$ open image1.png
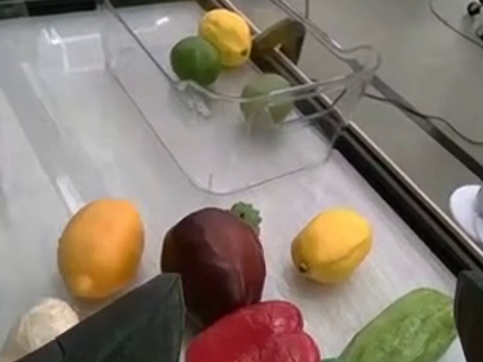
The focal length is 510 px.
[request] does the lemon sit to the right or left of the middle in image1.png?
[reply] right
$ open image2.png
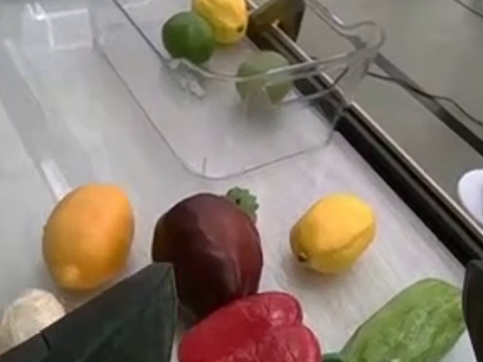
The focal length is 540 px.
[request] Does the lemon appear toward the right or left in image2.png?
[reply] right
